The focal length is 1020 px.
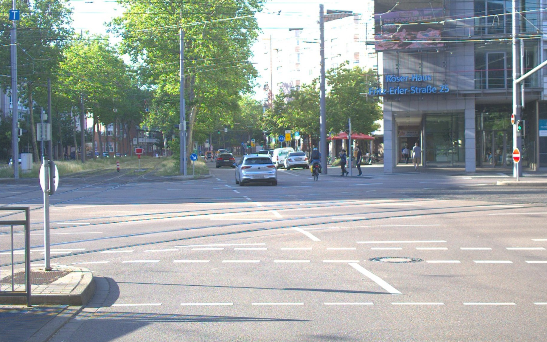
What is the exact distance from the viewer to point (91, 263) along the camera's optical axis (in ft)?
47.3

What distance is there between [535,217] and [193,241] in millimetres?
8563

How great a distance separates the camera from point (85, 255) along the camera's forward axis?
1591 cm

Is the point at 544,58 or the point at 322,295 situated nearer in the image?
the point at 322,295

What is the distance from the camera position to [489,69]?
61.1 meters

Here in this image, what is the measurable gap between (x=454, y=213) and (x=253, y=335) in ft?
56.1

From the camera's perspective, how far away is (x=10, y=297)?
9.90 m

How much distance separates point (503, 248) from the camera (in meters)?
16.2

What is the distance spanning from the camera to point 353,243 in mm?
17013

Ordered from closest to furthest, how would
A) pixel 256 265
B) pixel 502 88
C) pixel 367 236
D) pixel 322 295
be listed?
pixel 322 295 → pixel 256 265 → pixel 367 236 → pixel 502 88

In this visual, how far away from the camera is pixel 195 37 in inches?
2660

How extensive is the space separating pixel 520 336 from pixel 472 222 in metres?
12.9

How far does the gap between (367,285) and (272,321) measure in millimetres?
2726

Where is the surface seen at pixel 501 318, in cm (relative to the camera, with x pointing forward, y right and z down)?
(949, 212, 136)

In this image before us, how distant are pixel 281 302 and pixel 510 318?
2.38 m

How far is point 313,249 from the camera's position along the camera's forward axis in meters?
16.1

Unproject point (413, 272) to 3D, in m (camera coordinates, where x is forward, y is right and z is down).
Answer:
(13.04, 1.79, 1.29)

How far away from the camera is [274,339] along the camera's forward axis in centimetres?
838

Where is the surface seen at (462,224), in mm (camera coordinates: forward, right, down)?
(20545, 3811, 1068)

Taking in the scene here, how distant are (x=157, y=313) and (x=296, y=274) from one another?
356 cm

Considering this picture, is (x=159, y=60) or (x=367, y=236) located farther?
(x=159, y=60)

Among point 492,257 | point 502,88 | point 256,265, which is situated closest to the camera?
point 256,265

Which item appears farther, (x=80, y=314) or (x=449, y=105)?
(x=449, y=105)
